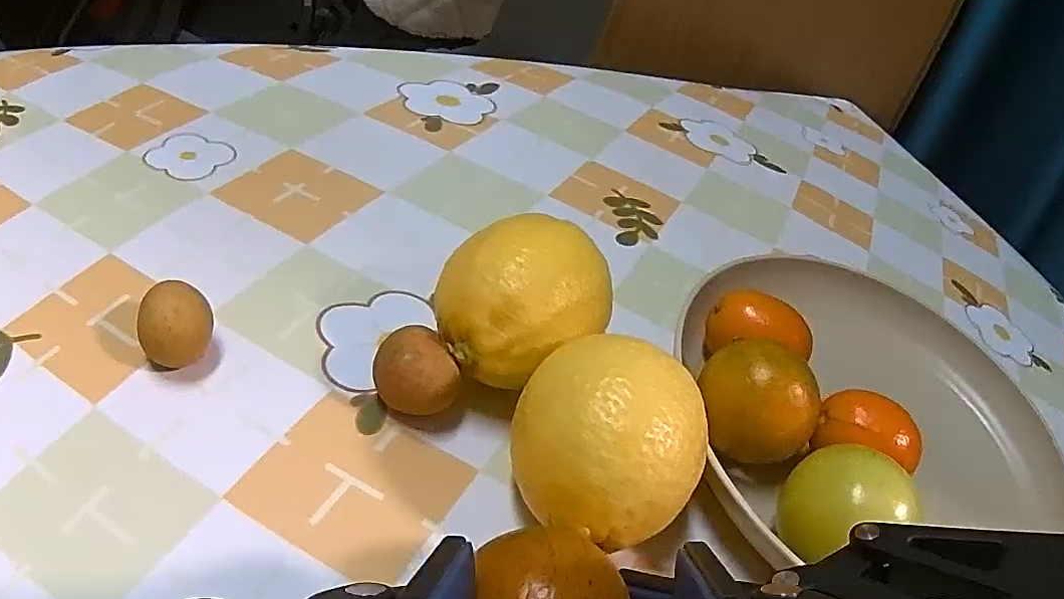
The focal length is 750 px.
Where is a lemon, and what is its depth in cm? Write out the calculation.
Location: (607, 432)
Edges: (518, 401), (699, 475)
Size in the image = sqrt((699 - 518)^2 + (475 - 401)^2) = 196 px
True size ≈ 5.5 cm
Depth = focal length * true size / size in the image = 750 * 5.5 / 196 = 21.0 cm
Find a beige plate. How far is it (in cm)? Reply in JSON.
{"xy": [992, 469], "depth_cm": 29.9}
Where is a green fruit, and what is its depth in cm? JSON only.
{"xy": [836, 487], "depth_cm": 21.2}
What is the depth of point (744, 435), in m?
0.236
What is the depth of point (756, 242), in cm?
38.5
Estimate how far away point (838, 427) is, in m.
0.246
